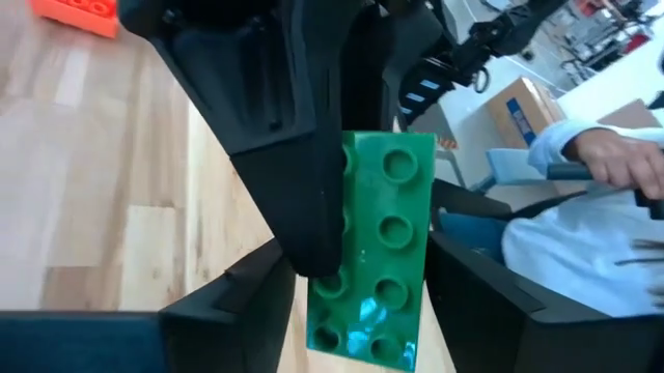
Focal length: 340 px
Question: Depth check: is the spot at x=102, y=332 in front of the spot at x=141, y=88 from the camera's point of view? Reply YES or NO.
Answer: YES.

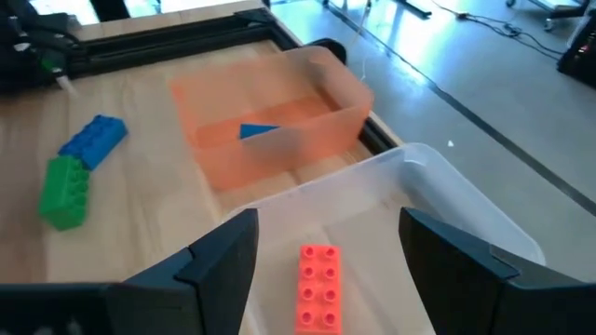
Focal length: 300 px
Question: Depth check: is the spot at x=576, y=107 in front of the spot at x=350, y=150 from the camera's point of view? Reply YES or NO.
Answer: NO.

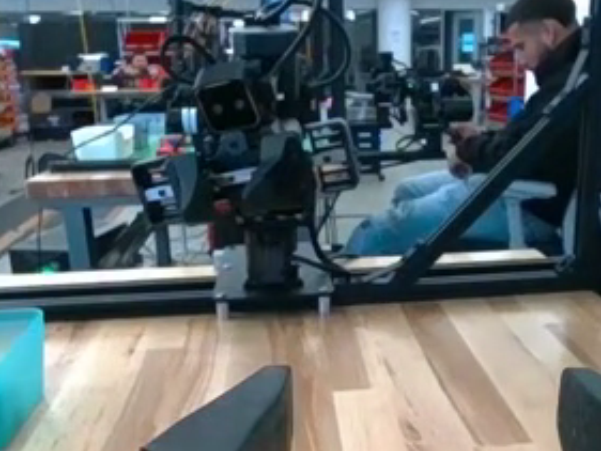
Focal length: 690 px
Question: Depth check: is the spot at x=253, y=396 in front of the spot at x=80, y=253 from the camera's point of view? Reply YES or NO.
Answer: YES.

